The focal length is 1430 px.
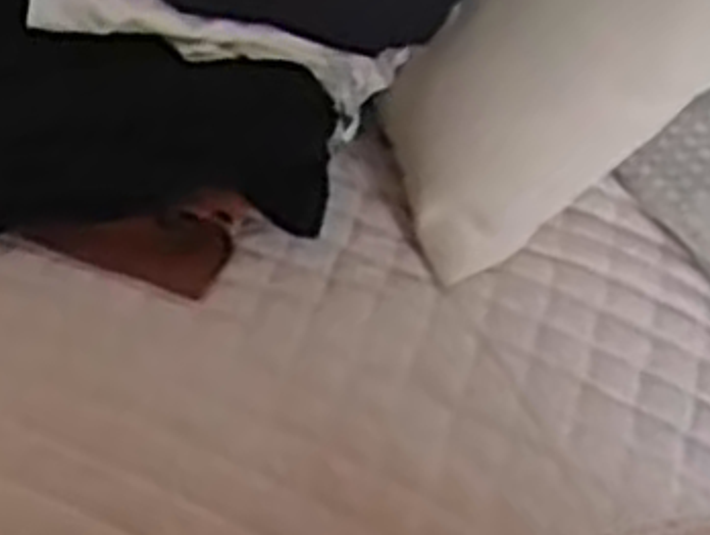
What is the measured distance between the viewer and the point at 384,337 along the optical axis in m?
0.861

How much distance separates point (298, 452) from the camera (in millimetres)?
799

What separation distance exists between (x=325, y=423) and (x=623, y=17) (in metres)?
0.320

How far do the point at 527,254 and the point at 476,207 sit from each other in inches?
1.85

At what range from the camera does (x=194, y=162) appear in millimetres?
874

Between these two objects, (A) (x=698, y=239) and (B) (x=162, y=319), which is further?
(A) (x=698, y=239)

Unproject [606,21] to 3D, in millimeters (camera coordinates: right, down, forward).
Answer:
(157, -155, 918)

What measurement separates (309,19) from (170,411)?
28.1cm

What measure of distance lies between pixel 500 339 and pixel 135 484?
24.2cm

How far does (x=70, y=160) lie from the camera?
877 millimetres

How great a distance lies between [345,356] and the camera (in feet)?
2.800

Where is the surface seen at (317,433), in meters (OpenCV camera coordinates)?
(-0.022, 0.092, 0.808)

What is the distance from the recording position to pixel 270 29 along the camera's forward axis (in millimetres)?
918

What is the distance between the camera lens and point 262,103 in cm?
87.3

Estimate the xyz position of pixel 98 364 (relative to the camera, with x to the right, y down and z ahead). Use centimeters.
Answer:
(-14.9, 5.7, 82.7)

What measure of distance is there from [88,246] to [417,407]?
22.5cm

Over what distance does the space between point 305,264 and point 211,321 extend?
75 millimetres

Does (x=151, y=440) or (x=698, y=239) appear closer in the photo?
(x=151, y=440)

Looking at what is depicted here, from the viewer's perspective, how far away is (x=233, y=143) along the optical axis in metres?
0.874

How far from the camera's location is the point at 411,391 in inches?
32.95
